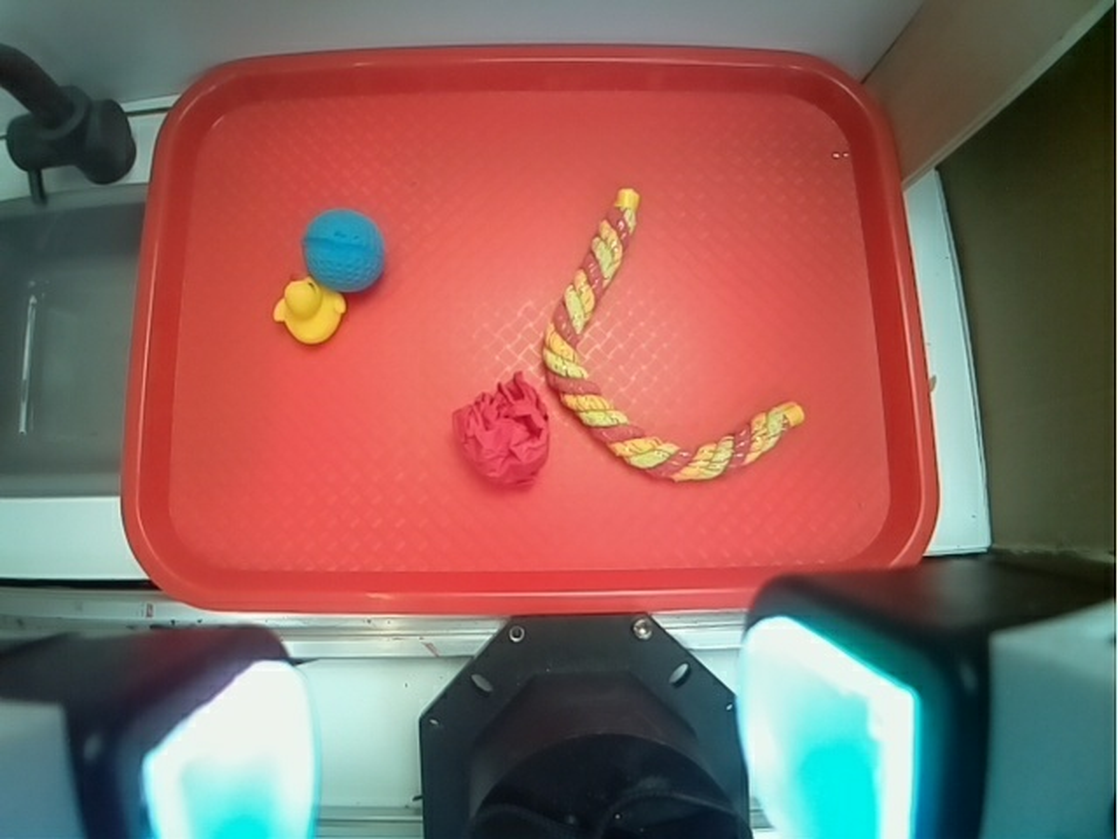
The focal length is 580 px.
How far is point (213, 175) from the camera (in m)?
0.296
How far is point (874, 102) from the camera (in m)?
0.298
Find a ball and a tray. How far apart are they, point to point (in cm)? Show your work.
Ball: at (343, 249), depth: about 26.5 cm
Tray: at (523, 542), depth: about 27.8 cm
Offset in the image plane: about 16.1 cm
Depth offset = 27.8 - 26.5 = 1.3 cm
Distance = sqrt(offset in the image plane^2 + depth offset^2) = sqrt(16.1^2 + 1.3^2) = 16.2 cm
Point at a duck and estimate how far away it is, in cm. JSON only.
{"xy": [311, 312], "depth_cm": 27.7}
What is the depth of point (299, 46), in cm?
29.4
